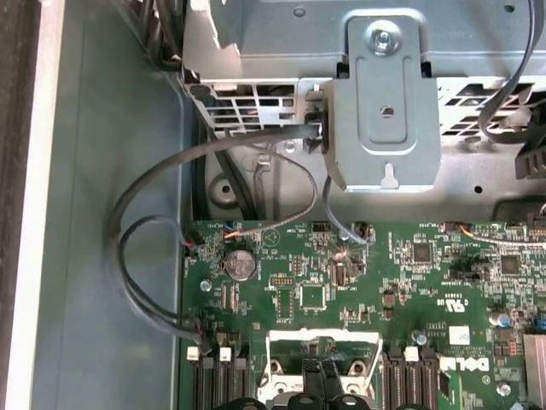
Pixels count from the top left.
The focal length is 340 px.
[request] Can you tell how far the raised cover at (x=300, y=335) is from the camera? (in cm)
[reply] 22.5 cm
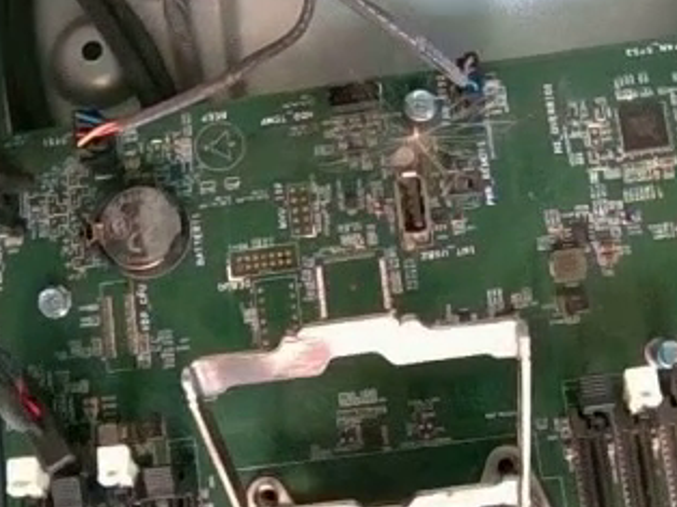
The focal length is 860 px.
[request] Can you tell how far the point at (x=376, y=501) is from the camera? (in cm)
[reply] 19.5 cm
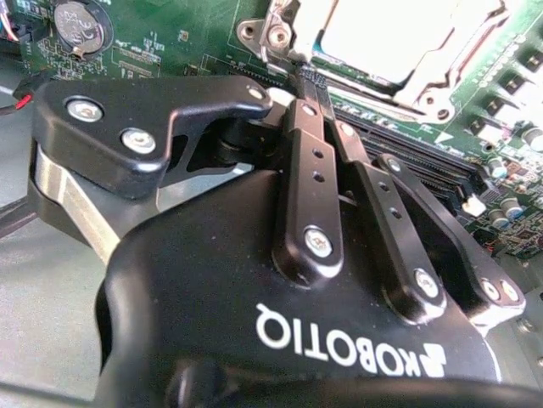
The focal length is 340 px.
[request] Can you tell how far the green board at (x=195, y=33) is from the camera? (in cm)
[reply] 14.0 cm
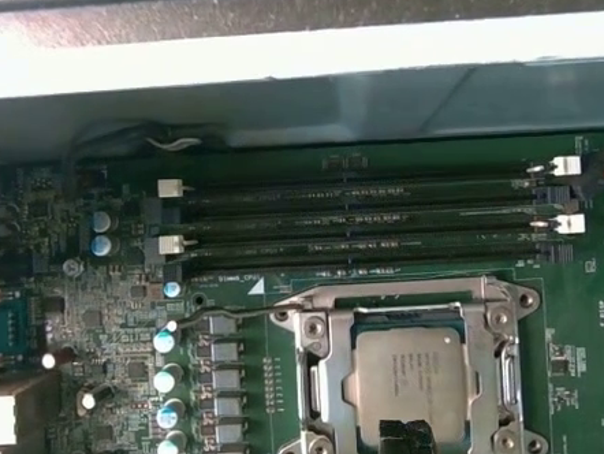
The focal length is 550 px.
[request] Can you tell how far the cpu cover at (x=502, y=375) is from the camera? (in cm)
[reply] 20.0 cm
